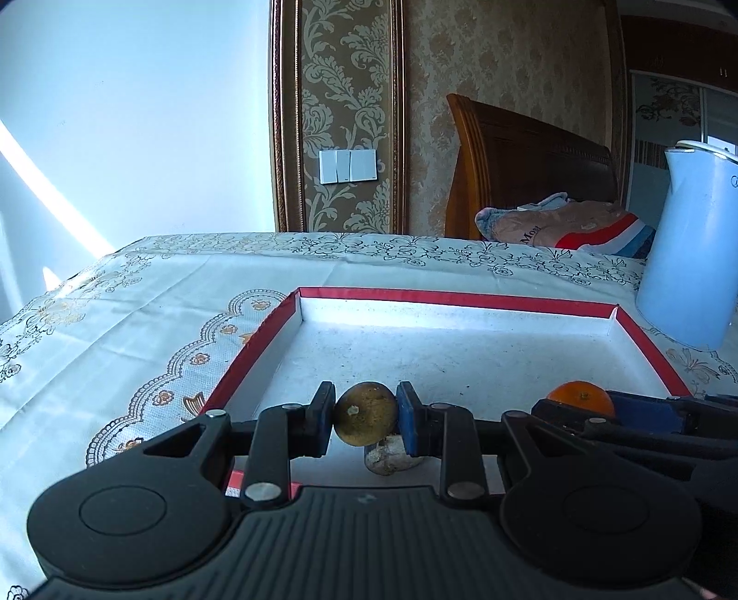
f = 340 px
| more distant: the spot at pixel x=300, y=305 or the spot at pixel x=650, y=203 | spot at pixel x=650, y=203 |
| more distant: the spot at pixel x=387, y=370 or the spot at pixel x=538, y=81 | spot at pixel x=538, y=81 |
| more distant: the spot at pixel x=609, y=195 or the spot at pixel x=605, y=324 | spot at pixel x=609, y=195 |
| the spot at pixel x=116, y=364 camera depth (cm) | 25.3 |
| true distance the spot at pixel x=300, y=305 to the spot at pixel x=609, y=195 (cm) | 249.3 |
